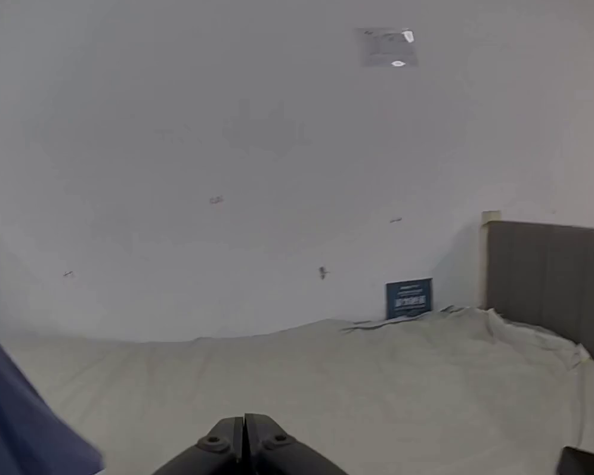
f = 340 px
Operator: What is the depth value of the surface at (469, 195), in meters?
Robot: 1.164 m
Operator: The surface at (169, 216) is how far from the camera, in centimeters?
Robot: 112.9 cm
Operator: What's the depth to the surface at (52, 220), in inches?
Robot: 43.7 in
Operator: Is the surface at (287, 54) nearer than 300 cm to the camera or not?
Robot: yes
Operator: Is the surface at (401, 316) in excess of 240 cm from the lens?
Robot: no
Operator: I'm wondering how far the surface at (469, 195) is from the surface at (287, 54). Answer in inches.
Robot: 32.4 in
